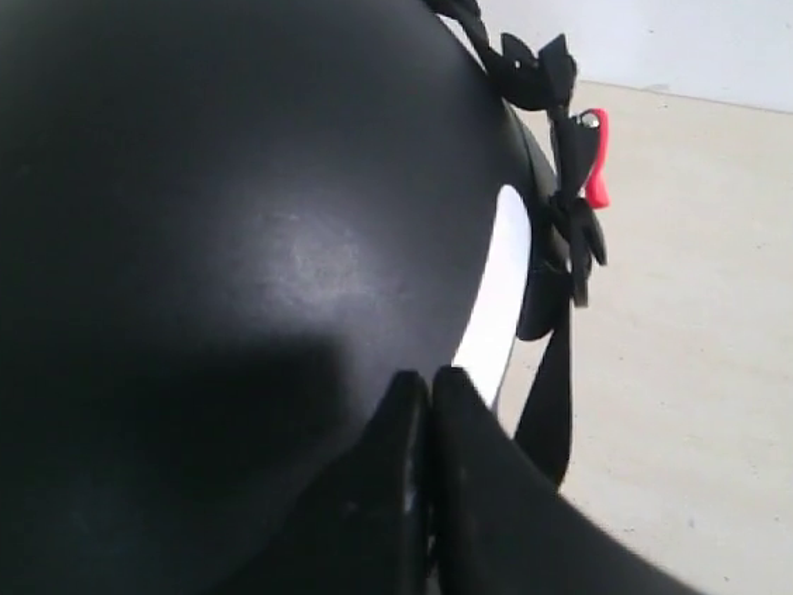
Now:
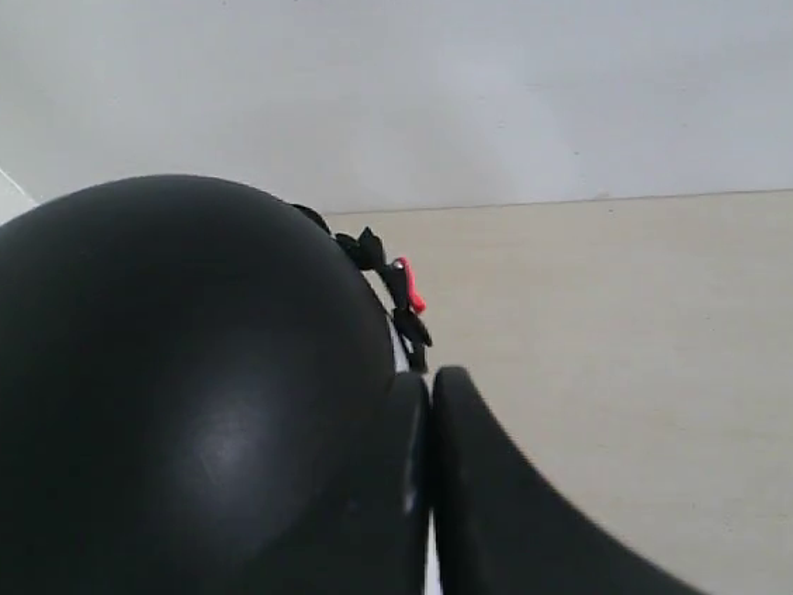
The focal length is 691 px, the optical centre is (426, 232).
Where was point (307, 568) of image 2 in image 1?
on the gripper
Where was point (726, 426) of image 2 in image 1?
[749, 355]
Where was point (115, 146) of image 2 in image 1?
out of view
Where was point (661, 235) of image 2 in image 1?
[711, 138]
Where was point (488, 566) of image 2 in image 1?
on the gripper
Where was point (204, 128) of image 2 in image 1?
out of view
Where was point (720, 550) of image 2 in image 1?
[723, 479]
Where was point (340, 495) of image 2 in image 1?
on the gripper
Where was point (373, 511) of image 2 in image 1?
on the gripper
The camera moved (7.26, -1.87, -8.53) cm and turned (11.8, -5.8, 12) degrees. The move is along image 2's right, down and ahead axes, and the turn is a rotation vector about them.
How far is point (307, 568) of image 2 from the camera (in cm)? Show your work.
Match in image 1: it moves with the camera, so can't triangulate
Estimated depth ≈ 6.3 cm
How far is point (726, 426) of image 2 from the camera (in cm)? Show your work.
Match in image 1: (749, 355)
Lens distortion: small
Without the rotation = (749, 355) rotated by (-11.8, 5.8, -12) degrees = (895, 433)
Disparity in x = 895 − 726 = 169 px
Pixels from centre = 895 − 426 = 469 px
Depth = (focal length × move right − pixels from centre × move ahead) / disparity = (691 × 7.26 − 469 × (-8.53)) / 169 = (5016.66 − (-4000.57)) / 169 = 9017.23 / 169 = 53.4 cm
